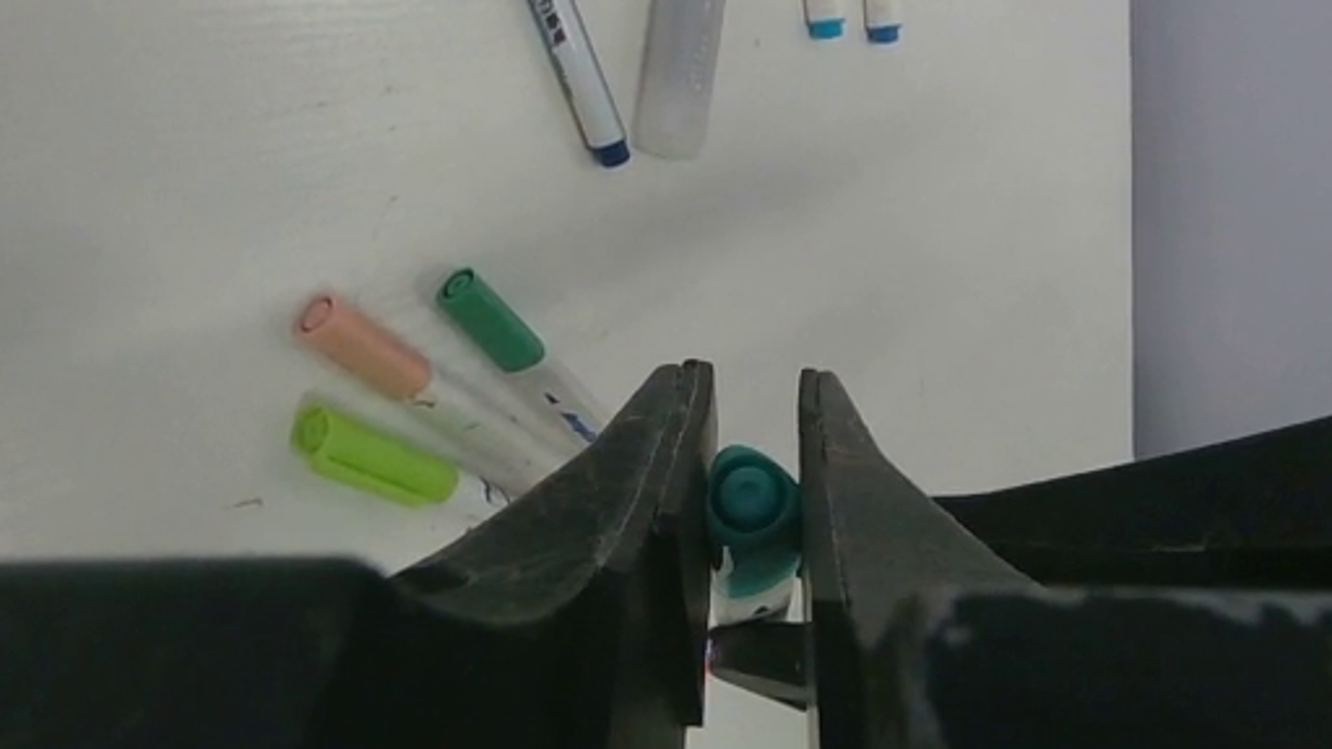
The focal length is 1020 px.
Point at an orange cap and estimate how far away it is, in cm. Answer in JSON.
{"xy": [368, 349], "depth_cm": 22.9}
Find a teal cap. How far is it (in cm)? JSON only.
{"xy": [477, 310], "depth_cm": 25.5}
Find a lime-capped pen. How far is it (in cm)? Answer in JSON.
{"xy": [344, 448], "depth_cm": 22.7}
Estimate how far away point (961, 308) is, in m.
0.493
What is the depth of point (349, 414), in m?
0.234
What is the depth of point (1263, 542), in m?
0.139
